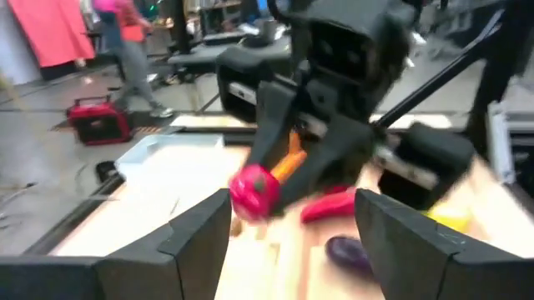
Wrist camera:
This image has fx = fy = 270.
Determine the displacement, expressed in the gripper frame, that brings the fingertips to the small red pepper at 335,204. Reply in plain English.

90 millimeters to the right, 163 millimeters down and 269 millimeters forward from the fingertips.

